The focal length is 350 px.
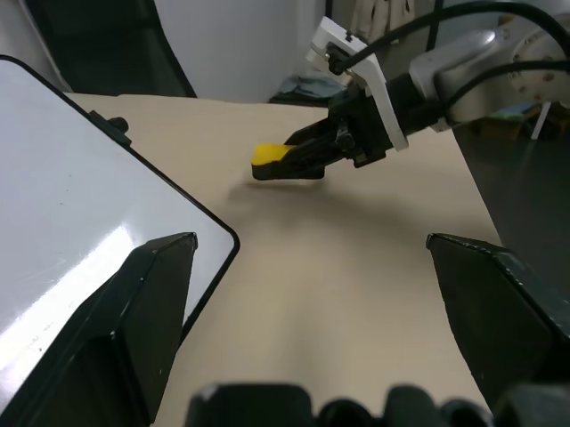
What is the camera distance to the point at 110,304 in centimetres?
6.2

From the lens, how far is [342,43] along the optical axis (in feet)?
0.769

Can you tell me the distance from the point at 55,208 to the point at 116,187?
0.037 m

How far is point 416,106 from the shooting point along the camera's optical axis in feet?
0.876

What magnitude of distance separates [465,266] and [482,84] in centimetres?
22.2

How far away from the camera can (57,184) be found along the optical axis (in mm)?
187

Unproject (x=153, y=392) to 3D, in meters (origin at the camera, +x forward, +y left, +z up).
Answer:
(0.070, 0.026, -0.035)

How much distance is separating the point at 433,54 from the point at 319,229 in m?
0.166

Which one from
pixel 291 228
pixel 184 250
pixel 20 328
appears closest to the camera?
pixel 184 250

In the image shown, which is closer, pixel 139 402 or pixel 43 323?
pixel 139 402

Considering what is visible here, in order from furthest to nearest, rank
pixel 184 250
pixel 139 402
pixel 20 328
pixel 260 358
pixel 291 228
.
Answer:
1. pixel 291 228
2. pixel 260 358
3. pixel 20 328
4. pixel 184 250
5. pixel 139 402

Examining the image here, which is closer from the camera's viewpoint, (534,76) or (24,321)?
(24,321)

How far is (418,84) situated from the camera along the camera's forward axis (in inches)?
10.29

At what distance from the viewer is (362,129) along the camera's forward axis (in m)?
0.285

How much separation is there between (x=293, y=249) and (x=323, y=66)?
143 mm

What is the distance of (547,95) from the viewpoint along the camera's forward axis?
0.801ft

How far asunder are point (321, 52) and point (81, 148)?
16.8 centimetres

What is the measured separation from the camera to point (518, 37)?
23.4 centimetres

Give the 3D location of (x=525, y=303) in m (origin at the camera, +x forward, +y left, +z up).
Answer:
(0.063, -0.044, -0.016)

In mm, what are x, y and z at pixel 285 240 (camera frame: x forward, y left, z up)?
(300, -1, -21)

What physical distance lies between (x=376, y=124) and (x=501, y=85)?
0.091 metres

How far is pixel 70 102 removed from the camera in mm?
220

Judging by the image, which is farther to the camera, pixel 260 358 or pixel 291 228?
pixel 291 228
